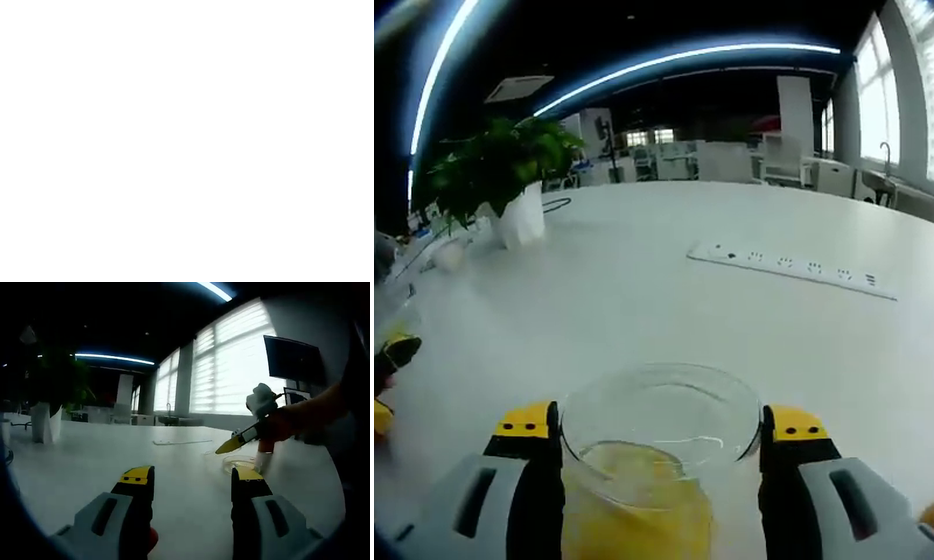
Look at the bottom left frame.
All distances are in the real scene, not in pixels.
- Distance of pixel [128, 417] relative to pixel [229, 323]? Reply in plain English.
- Roughly 2.81 m in a straight line.
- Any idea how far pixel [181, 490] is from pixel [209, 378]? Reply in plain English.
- Just about 2.02 m.
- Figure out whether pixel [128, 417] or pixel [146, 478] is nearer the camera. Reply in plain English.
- Pixel [146, 478], it seems.
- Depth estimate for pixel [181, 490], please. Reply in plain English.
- It's 0.18 m away.
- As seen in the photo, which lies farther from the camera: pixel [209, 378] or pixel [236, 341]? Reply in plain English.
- It would be pixel [209, 378].
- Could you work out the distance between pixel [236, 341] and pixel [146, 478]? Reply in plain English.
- Looks like 2.04 m.
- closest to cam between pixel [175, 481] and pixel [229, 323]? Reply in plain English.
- Pixel [175, 481] is closest.
